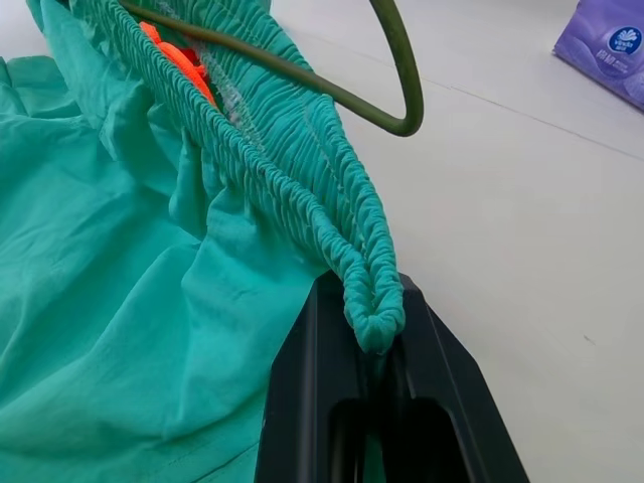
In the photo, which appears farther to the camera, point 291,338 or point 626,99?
point 626,99

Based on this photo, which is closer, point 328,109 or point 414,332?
point 414,332

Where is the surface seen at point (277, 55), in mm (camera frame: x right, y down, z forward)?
(-12, -55, 116)

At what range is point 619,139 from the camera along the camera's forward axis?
0.307m

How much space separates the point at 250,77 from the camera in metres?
0.119

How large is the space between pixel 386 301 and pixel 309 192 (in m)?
0.035

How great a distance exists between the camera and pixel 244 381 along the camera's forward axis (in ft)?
0.317

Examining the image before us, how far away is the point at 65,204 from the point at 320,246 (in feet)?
0.465

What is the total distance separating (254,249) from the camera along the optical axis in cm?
11.1

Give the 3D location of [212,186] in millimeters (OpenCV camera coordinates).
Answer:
(-33, -17, 126)

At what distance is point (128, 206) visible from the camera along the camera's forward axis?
0.167 m

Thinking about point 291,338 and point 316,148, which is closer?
point 291,338

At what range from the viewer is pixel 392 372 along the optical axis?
0.062 meters

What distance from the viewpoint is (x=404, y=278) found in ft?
0.241

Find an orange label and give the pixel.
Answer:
(182,59)

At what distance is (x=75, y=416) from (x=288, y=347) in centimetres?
7.7

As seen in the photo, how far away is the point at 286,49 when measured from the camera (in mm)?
118

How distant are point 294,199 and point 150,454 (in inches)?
2.95
